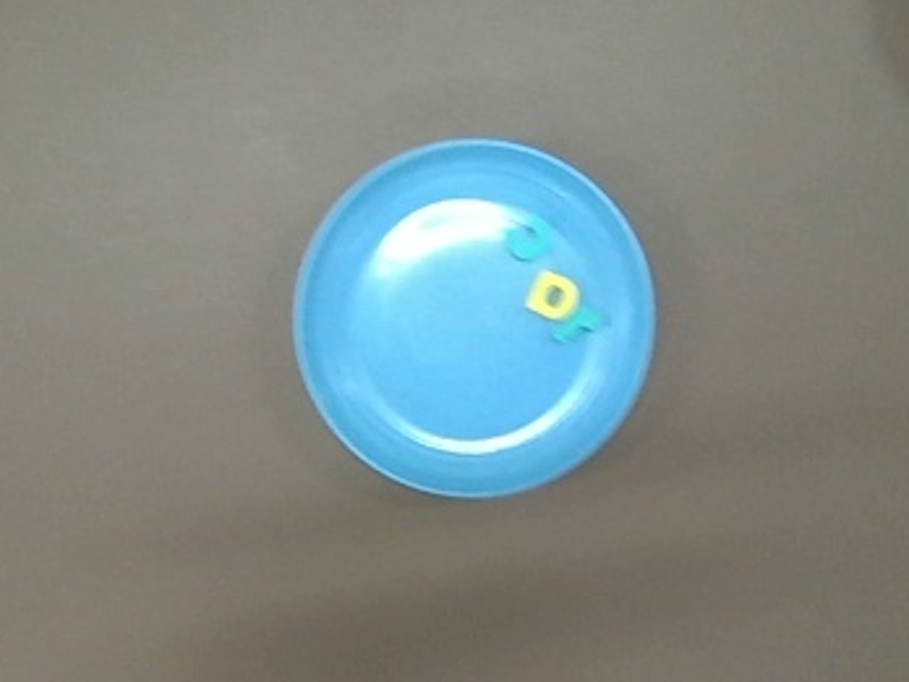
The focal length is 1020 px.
### i wonder if the blue plate located at <476, 286> is wider than 80 mm
(yes/no)
yes

### How much distance separates the camera from the blue plate located at <476, 286>?
576 mm

